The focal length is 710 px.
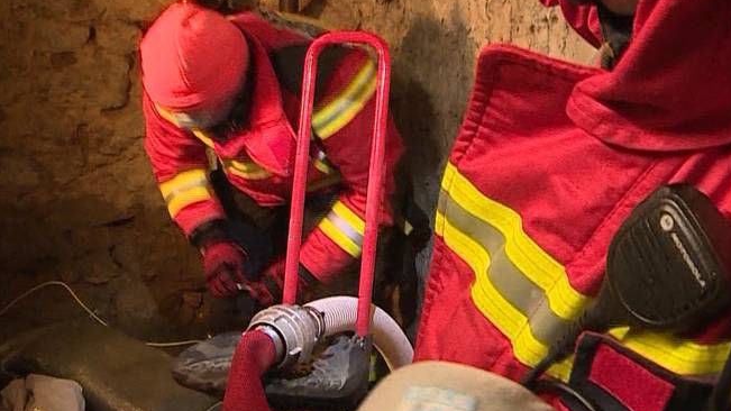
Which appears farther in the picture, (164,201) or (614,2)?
(164,201)

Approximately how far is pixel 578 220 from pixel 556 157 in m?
0.08

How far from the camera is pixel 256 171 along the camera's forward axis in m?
1.76

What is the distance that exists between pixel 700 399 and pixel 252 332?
1.73 ft

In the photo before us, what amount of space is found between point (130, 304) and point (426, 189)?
108cm

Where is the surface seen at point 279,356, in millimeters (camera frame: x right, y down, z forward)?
(-115, 198, 943)

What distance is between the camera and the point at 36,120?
79.7 inches

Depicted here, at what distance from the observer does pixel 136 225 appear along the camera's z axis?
7.38ft

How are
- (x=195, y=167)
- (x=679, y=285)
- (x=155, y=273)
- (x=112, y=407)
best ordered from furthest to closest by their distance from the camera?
1. (x=155, y=273)
2. (x=195, y=167)
3. (x=112, y=407)
4. (x=679, y=285)

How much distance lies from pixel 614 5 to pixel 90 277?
1937 millimetres

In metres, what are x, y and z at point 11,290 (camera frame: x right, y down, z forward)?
(-1.12, 0.27, 2.18)

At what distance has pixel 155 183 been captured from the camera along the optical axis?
2204mm

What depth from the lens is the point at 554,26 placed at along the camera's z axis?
1195mm

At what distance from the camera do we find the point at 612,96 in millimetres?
711

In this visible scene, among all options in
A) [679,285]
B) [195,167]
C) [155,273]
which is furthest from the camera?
[155,273]

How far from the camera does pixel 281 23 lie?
1.88 metres

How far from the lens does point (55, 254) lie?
7.22ft

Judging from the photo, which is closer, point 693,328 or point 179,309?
point 693,328

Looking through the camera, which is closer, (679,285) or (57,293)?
(679,285)

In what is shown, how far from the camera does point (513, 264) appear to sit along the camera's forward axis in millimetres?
836

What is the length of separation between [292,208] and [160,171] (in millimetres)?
745

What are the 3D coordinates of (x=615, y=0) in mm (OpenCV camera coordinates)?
(257, -212, 752)

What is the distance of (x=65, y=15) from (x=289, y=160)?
0.82 meters
